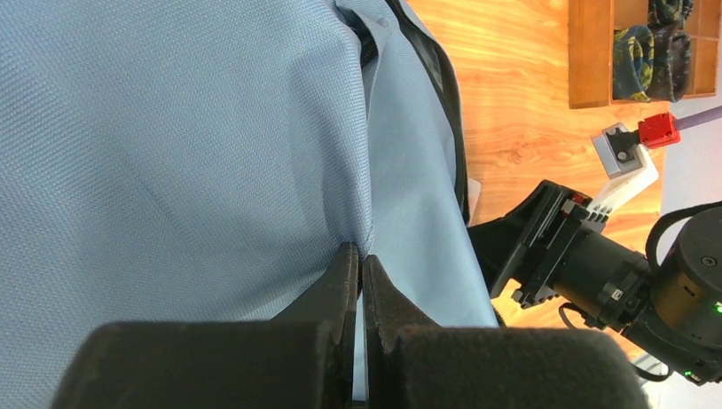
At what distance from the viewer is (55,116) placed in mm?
107

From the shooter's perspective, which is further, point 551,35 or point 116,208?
point 551,35

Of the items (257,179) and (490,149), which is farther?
(490,149)

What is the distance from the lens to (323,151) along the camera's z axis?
0.141 meters

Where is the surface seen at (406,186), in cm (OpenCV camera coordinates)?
(2.7, -1.0, 22.3)

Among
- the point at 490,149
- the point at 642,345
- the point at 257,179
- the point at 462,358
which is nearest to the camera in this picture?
the point at 462,358

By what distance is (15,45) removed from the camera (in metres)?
0.103

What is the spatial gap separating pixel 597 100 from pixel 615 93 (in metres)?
0.020

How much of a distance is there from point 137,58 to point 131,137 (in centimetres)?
2.4

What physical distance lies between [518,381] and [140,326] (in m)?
0.033

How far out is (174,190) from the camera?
0.125m

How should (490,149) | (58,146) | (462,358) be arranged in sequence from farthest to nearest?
1. (490,149)
2. (58,146)
3. (462,358)

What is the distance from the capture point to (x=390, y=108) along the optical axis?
21.3 cm

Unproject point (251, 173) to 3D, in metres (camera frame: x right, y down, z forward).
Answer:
(-0.038, -0.011, 0.135)

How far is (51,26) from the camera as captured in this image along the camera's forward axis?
107 mm

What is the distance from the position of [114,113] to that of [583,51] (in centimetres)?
51.5

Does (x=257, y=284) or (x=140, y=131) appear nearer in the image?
(x=140, y=131)

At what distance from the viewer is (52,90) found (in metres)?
0.107

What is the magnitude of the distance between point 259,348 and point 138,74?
0.377 ft

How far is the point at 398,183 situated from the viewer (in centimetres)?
22.1

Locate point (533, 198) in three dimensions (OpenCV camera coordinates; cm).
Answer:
(12.5, -0.4, 27.5)

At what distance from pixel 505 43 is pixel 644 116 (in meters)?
0.354

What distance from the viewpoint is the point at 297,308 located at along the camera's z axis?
0.277 feet
